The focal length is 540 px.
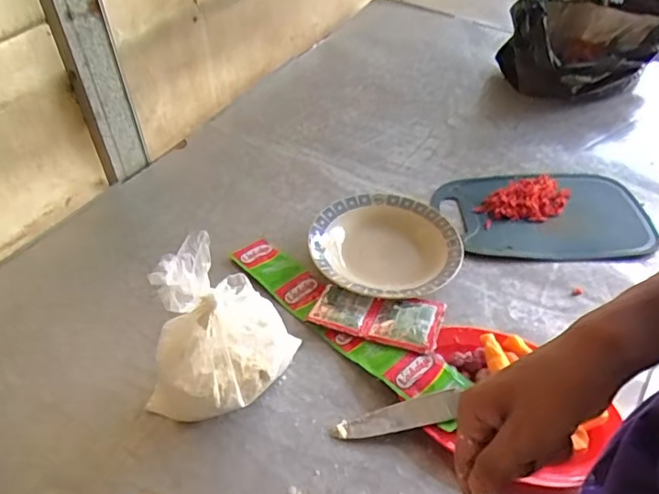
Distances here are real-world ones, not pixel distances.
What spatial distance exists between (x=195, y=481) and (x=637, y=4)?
1096 millimetres

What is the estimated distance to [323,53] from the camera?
1.189m

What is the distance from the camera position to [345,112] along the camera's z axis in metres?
1.052

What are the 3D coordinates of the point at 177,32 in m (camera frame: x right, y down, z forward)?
(-0.261, -0.368, 0.903)

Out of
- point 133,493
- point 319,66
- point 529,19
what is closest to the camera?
point 133,493

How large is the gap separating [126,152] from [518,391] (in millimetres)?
717

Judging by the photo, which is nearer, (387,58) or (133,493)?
(133,493)

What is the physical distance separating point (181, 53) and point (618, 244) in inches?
29.85

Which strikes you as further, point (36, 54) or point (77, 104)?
point (77, 104)

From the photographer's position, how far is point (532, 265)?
0.771 m

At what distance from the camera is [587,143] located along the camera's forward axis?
3.241 feet

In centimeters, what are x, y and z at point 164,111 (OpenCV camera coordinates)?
(-29.6, -24.3, 94.5)

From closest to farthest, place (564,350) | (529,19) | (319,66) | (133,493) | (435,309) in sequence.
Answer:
(564,350) → (133,493) → (435,309) → (529,19) → (319,66)

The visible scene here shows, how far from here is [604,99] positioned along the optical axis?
3.553 ft

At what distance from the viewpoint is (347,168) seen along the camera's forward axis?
92.3cm

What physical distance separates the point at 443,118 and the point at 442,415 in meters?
0.634

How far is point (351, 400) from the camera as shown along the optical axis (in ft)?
1.968

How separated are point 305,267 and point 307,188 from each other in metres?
0.191

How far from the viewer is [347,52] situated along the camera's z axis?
1190mm

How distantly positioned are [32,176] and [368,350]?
55.8 centimetres

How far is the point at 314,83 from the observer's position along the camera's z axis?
1.116m

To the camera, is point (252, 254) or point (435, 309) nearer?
point (435, 309)

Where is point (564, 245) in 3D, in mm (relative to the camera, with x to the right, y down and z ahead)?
(330, -3, 796)
